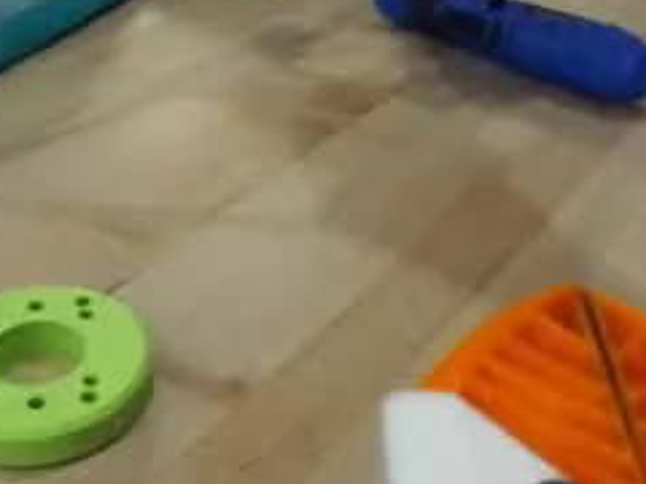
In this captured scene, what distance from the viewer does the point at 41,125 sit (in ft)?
1.87

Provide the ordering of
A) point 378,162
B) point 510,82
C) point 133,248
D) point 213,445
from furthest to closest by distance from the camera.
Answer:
point 510,82 > point 378,162 > point 133,248 > point 213,445

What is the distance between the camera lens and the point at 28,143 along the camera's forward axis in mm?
553

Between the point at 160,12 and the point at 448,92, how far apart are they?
0.22 metres

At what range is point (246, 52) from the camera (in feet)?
2.17

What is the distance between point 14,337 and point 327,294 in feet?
0.46

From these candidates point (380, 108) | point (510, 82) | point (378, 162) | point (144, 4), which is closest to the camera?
point (378, 162)

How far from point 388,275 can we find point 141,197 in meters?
0.14

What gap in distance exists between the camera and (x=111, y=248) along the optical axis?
0.48 metres

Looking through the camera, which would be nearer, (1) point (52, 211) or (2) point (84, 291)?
(2) point (84, 291)

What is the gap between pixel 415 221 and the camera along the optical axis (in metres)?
0.51

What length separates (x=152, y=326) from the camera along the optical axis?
0.43m

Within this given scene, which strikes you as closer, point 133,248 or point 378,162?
point 133,248

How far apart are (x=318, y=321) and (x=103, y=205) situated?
14.1 cm

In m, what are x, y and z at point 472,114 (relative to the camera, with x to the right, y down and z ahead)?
(0.092, -0.079, 0.608)

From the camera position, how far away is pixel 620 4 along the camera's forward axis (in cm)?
77.4

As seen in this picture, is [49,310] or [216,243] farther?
[216,243]

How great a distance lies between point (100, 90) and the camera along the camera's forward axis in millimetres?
609

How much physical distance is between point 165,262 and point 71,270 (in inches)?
1.72

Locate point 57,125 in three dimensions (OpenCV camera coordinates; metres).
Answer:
(-0.153, -0.067, 0.572)

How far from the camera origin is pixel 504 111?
61.4 cm

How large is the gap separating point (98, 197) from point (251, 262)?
0.314 feet

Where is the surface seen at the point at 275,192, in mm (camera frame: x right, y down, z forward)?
(-25, -26, 524)
